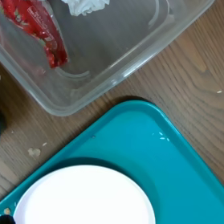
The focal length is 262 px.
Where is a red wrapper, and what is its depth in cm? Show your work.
Position in the image: (34, 25)
Opposite edges: (24, 30), (47, 10)
Span in pixels = sqrt((47 - 24)^2 + (30 - 10)^2) = 30 px
Actual span ≈ 3.2 cm
Depth = focal length * actual span / span in pixels = 262 * 3.2 / 30 = 27.9 cm
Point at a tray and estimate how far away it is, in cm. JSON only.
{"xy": [206, 185], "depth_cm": 37.9}
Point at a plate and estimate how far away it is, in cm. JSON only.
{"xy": [84, 221], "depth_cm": 35.6}
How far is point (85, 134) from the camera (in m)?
0.326
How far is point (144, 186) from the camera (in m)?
0.365
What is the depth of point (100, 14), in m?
0.303
